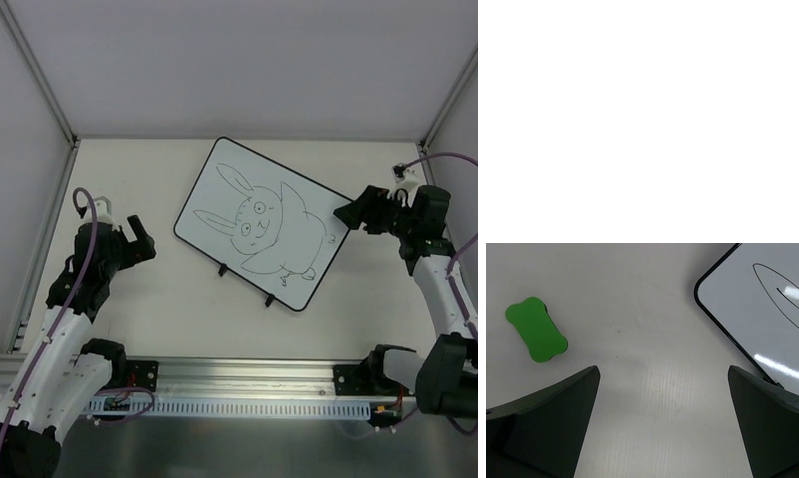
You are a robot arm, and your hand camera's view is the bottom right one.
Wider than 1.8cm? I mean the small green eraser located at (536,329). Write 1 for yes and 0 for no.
1

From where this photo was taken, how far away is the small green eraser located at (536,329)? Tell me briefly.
The small green eraser located at (536,329) is at a depth of 25.0cm.

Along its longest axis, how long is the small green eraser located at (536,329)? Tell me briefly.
The longest side of the small green eraser located at (536,329) is approximately 7.1cm.

